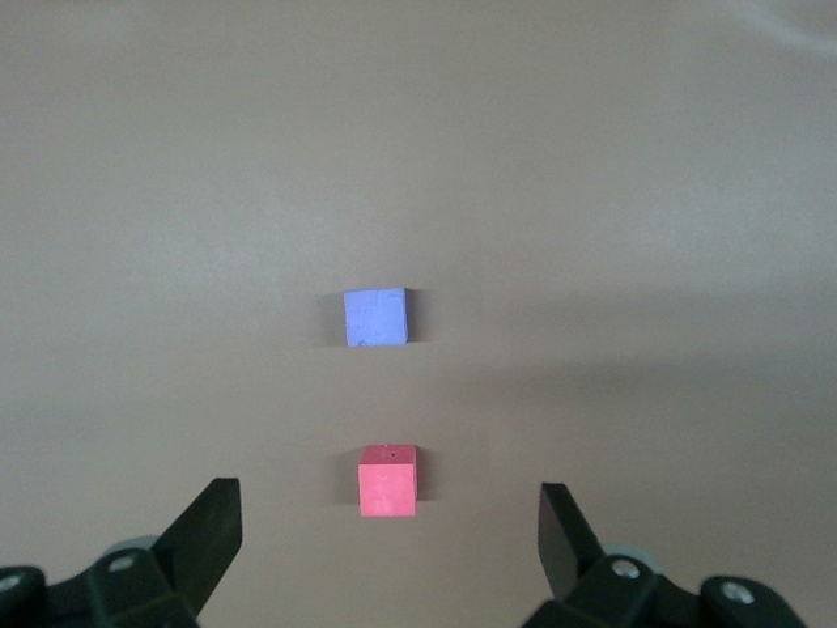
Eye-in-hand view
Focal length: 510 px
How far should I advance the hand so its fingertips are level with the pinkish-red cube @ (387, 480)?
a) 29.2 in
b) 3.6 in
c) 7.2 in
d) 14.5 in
d
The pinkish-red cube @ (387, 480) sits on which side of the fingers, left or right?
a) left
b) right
a
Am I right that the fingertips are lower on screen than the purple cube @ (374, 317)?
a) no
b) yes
b
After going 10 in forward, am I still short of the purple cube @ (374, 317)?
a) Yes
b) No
a
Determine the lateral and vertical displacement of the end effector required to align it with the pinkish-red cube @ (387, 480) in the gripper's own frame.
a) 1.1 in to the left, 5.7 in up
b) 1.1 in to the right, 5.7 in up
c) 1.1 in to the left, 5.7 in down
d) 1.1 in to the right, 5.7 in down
c
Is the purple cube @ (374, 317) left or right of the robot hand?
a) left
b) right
a
